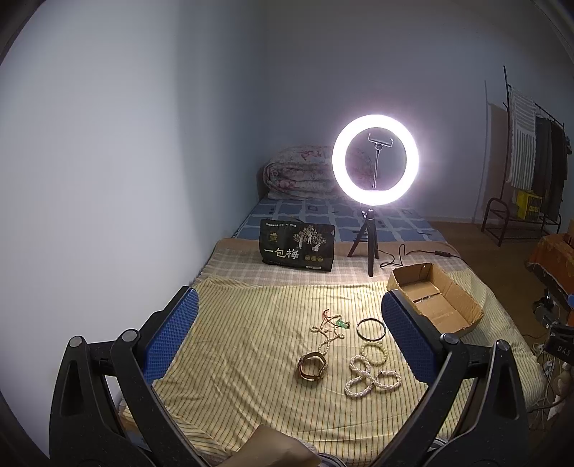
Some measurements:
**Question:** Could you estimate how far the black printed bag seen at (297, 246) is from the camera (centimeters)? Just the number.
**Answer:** 68.8

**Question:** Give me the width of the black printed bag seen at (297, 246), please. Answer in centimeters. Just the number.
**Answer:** 14.7

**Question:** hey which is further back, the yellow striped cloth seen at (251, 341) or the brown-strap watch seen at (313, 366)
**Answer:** yellow striped cloth

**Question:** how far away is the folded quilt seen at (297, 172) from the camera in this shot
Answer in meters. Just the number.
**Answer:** 1.364

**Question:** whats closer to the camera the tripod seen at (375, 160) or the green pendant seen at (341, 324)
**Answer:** green pendant

